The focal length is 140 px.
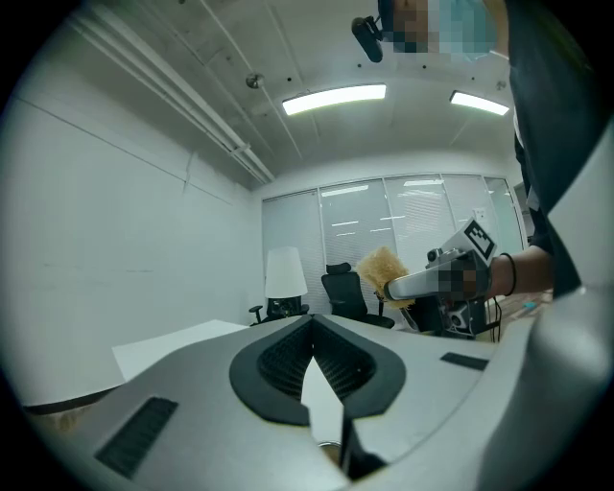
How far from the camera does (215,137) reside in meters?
1.475

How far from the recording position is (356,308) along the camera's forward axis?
5.260 ft

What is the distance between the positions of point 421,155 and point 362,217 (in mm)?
1782

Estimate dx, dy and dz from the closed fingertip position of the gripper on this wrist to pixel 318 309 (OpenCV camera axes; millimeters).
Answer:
(149, 992, 2087)

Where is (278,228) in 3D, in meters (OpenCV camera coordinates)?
(-0.553, -0.280, 2.584)

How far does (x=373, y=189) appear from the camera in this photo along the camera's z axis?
7.387 ft

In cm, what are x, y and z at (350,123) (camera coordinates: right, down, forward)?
(83.4, -244.0, 235.6)

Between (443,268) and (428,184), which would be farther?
(428,184)

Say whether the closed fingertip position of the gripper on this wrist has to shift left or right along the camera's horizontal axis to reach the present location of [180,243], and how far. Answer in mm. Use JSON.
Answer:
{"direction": "left", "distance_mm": 1484}

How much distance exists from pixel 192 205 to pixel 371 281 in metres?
2.158

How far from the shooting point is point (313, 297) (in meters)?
2.253

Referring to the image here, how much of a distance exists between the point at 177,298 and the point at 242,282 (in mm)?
1136

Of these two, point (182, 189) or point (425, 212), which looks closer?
point (182, 189)

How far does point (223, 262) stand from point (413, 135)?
4206 millimetres

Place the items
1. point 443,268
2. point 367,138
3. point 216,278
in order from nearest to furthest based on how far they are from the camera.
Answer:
point 443,268
point 216,278
point 367,138

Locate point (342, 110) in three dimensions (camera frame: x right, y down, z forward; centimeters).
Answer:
(60.8, -247.9, 208.6)

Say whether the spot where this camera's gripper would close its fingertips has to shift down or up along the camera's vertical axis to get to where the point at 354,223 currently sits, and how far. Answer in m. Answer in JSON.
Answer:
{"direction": "up", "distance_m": 0.379}

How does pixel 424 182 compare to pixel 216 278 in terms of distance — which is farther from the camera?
pixel 424 182

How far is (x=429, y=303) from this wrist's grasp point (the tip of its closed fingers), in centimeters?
15.6

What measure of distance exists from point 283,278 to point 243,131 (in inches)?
123.33

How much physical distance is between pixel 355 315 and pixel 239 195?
9.050 feet

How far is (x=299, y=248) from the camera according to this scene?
243.4cm

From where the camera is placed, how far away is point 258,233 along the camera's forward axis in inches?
104.58

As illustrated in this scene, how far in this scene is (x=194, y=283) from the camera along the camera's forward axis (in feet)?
4.752

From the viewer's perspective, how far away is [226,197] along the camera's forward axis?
7.204 feet

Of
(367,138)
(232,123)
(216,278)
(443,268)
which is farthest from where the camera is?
(367,138)

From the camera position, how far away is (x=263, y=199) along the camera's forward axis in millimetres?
2750
